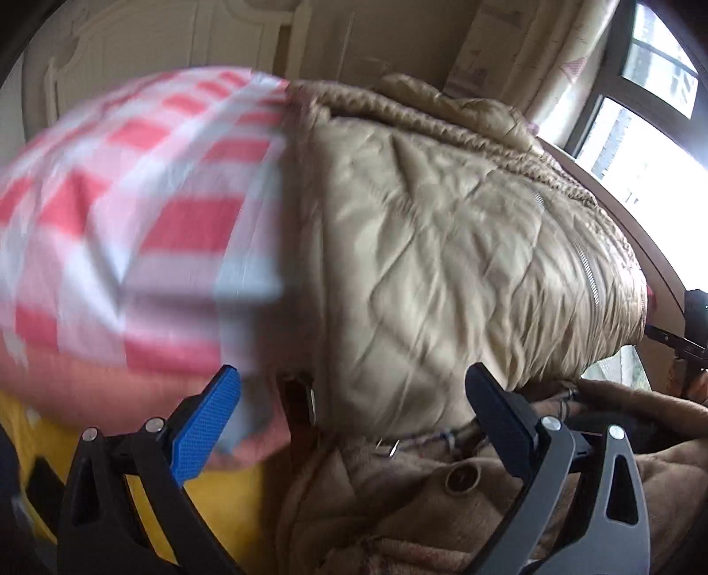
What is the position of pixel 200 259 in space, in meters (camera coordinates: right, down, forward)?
(-0.083, -0.016, 0.130)

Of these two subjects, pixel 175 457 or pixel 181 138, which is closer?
pixel 175 457

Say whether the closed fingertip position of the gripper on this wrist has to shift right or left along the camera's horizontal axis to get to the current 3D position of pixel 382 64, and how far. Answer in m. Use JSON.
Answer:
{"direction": "right", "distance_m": 0.132}

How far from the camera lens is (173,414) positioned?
6.7cm

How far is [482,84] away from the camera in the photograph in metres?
0.769

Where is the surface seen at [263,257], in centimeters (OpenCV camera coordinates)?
(-4.7, -1.7, 13.8)

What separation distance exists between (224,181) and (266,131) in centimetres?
11.8

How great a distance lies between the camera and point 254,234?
0.146 meters

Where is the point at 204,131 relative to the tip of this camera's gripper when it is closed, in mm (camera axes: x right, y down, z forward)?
(-165, -210, 100)

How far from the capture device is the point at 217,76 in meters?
0.340

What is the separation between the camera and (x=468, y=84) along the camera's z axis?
80.2cm

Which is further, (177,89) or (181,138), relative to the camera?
(177,89)

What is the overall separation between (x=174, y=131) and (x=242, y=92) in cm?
25.4

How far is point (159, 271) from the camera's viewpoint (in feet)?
0.395

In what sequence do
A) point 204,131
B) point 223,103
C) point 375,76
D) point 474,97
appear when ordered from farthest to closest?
point 375,76 > point 474,97 > point 223,103 > point 204,131

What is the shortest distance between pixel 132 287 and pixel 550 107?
1.002m

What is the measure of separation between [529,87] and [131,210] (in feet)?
3.175

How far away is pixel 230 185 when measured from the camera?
0.173 metres

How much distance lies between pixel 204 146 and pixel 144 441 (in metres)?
0.259

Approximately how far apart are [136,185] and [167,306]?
0.440 feet

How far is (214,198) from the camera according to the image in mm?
162

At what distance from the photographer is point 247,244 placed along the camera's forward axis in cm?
14.1

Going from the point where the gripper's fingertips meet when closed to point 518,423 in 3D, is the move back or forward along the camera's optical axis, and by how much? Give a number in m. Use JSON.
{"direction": "back", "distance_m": 0.065}

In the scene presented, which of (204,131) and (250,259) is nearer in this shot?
(250,259)

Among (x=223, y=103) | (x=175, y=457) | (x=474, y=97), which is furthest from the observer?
(x=474, y=97)

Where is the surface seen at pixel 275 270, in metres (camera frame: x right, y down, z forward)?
(-0.040, -0.010, 0.134)

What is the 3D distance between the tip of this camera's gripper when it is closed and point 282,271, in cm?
5.7
